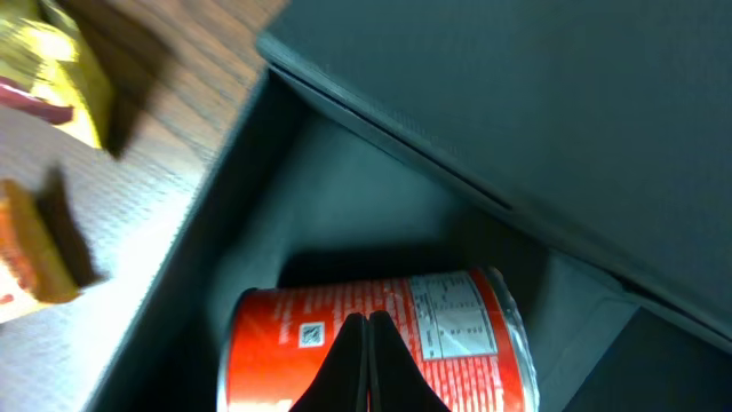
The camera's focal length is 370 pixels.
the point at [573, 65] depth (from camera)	11.8 cm.
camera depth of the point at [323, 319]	13.1 cm.
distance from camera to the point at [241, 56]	17.1 cm.
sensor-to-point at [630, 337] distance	18.3 cm.
